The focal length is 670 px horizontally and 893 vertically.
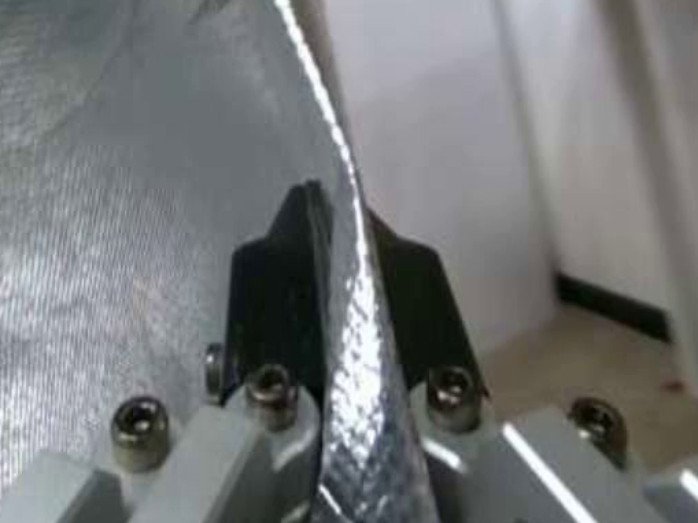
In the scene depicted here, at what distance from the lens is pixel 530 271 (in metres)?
1.523

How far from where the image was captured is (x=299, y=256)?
122mm

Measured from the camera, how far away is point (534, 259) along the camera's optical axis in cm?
152.3

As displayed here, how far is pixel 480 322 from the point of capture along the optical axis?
4.912 ft

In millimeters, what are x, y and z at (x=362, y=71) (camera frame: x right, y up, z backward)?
(24, 293, -1368)

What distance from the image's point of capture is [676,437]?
3.565 ft

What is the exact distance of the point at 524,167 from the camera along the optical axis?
1498 millimetres

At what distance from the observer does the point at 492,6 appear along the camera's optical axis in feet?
4.733

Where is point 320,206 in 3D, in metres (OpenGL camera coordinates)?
(-0.006, 0.008, -0.127)

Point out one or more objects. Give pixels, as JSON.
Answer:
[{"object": "bag", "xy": [17, 227]}]

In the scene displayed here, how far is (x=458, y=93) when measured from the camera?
143.8 cm
